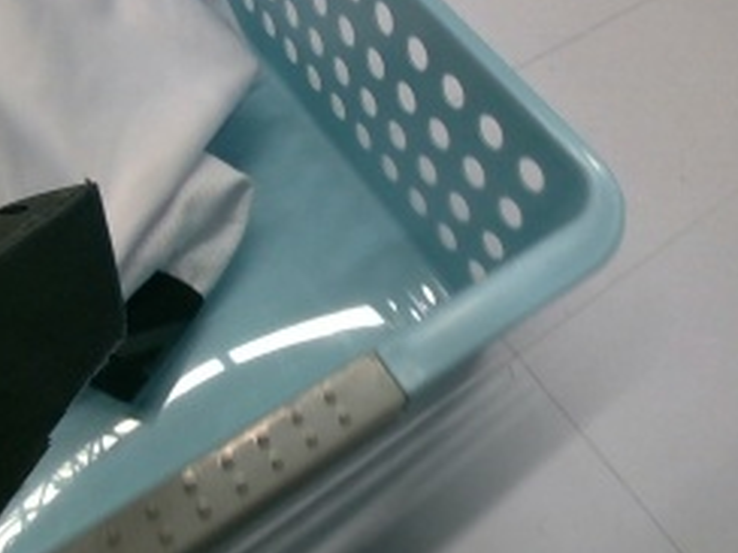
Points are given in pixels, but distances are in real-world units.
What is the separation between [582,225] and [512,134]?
0.032 meters

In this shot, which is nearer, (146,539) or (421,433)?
(146,539)

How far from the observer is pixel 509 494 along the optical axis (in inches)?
7.20

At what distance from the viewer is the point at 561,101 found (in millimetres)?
251

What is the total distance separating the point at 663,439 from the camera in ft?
0.630

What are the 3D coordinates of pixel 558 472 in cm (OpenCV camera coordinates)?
(5.4, 5.6, 18.6)

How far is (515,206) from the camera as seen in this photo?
16.1 cm

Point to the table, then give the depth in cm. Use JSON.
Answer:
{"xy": [718, 89], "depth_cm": 25.9}

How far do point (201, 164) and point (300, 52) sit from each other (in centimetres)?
5.8

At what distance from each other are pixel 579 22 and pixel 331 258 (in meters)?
0.154

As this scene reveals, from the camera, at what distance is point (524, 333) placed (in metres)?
0.204

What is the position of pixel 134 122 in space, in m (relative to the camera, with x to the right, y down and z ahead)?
(-0.066, -0.044, 0.186)

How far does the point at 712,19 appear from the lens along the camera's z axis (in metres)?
0.278

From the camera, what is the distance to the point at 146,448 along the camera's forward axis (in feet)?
0.602

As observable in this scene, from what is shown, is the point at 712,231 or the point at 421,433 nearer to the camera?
the point at 421,433

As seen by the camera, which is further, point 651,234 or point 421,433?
point 651,234

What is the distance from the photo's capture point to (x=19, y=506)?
6.93 inches

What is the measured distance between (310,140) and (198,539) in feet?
0.533
